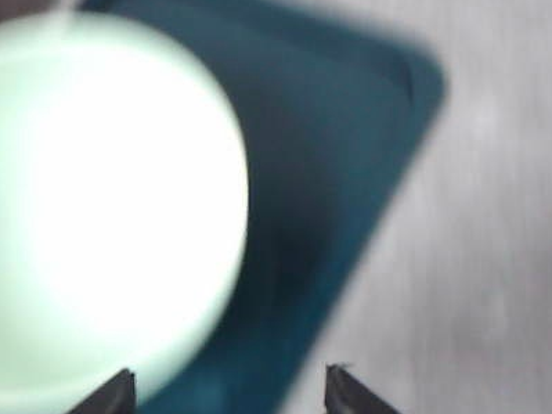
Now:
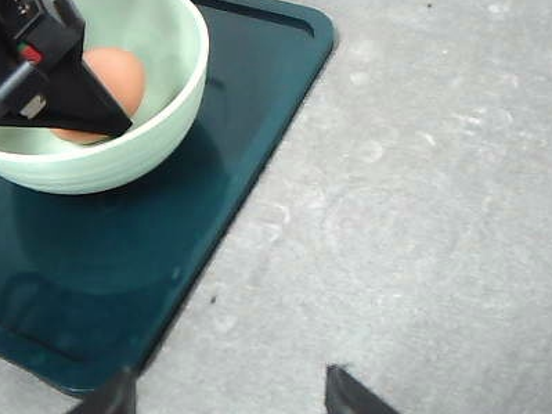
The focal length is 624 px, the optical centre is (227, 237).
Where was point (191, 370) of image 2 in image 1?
out of view
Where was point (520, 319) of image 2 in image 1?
out of view
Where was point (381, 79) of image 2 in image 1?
[512, 171]
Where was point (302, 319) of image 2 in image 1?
out of view
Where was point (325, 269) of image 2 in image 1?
out of view
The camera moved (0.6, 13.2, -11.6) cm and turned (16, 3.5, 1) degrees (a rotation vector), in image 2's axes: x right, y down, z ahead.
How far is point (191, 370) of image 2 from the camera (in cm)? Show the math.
In image 1: out of view, so can't triangulate
Depth ≈ 27.2 cm
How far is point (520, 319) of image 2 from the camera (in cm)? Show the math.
In image 1: out of view, so can't triangulate
Depth ≈ 27.1 cm
